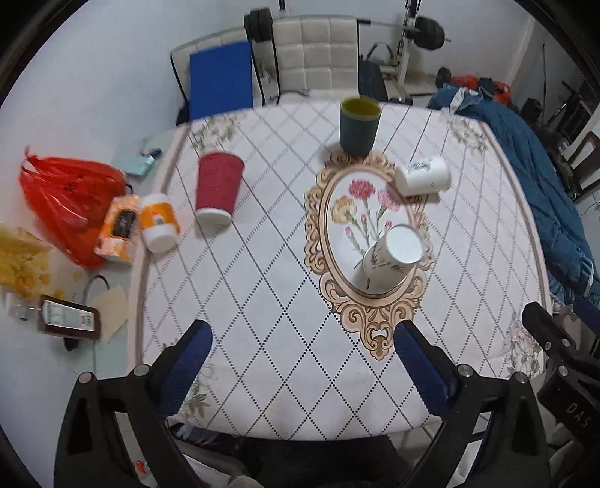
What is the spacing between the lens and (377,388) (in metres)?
0.29

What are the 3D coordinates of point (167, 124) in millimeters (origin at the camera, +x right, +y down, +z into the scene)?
(-648, -632, 842)

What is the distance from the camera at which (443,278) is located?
1.104 ft

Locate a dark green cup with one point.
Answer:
[359,125]

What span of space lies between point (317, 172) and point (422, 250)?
253mm

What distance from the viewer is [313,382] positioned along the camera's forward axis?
0.30m

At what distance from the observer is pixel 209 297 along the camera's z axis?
1.184 ft

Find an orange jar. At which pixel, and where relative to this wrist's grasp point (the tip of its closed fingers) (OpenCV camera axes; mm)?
[157,221], offset (-252, -94, 215)

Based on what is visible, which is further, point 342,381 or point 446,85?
point 446,85

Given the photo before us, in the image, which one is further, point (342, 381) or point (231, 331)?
point (231, 331)

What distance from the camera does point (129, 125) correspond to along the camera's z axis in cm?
59.2

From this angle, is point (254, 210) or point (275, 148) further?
point (275, 148)

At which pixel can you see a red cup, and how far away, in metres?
(217,189), 0.354 metres

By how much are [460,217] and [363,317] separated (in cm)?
27.8

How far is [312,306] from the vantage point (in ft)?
1.12

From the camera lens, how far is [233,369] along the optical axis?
1.044 ft

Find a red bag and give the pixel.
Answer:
(67, 210)

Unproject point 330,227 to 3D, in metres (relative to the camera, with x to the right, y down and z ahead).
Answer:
(0.050, -0.046, 0.382)

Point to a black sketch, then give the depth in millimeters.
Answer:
[392,265], 278 millimeters

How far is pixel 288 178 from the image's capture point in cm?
42.3

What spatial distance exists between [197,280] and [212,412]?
9.11 inches

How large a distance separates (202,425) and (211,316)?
7.89 inches
